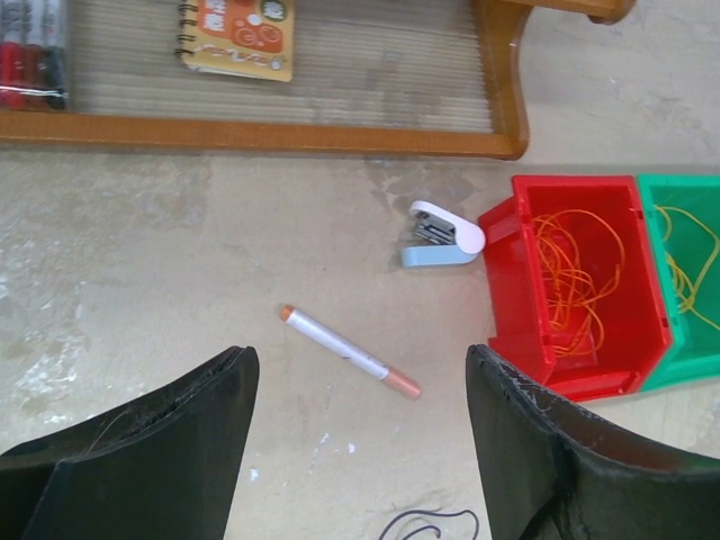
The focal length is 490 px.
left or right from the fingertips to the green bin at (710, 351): right
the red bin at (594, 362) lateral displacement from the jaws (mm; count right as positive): +199
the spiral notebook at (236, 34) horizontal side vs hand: left
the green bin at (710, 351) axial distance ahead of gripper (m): 0.173
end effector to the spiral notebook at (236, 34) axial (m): 0.302
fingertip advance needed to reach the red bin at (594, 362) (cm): 15.6
